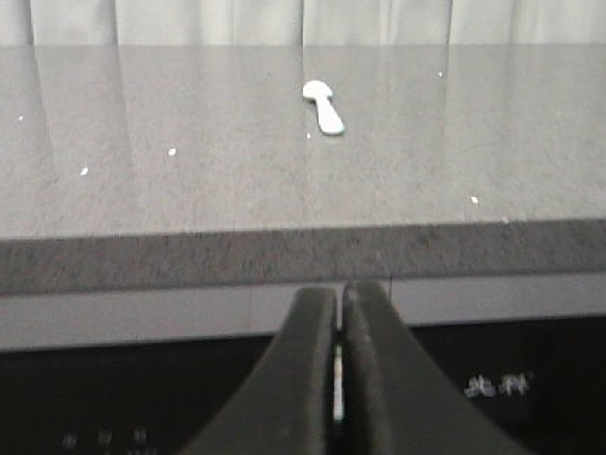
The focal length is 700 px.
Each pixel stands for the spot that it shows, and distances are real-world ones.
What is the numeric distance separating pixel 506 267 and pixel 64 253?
295 millimetres

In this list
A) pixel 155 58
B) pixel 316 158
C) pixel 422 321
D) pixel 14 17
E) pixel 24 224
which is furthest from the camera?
pixel 14 17

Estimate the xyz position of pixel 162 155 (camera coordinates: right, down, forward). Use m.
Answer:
(-0.118, -0.061, 0.595)

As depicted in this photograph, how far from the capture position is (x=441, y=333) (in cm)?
52.0

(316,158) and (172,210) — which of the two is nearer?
(172,210)

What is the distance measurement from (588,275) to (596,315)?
34 millimetres

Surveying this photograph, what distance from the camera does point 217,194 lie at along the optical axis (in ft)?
1.695

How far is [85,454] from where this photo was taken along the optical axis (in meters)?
0.533

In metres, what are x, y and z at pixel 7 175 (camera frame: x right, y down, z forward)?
(-0.227, -0.041, 0.553)

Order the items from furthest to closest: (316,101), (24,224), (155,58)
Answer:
1. (155,58)
2. (316,101)
3. (24,224)

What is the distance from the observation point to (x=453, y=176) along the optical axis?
0.550m

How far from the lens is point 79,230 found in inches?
18.32

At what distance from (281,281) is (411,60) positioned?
55.9cm

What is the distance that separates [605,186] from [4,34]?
85.4cm

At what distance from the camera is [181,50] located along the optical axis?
3.273 feet

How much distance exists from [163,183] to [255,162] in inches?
3.21

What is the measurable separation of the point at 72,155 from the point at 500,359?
37.7cm

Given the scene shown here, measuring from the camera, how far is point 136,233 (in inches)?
18.16

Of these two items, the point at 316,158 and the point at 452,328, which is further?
the point at 316,158

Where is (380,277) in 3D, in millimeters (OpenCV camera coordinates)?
(53, 34, 487)

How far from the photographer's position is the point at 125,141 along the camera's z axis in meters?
0.627

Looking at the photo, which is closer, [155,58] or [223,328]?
[223,328]

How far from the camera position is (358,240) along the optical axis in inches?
18.64
